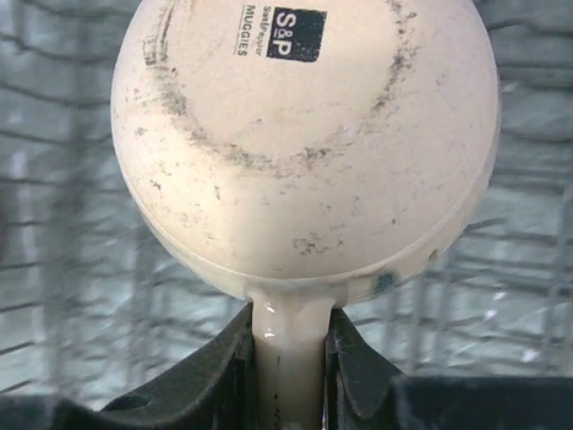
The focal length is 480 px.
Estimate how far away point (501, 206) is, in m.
0.277
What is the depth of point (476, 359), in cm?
28.6
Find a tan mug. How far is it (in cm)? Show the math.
Pixel: (306, 136)
Opposite edges: (137, 205), (475, 205)
Size in pixels = 475 - 137 = 338 px
Real size ~ 7.8 cm
Depth = focal length * real size / size in pixels = 480 * 7.8 / 338 = 11.1 cm
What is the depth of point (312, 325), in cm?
11.7
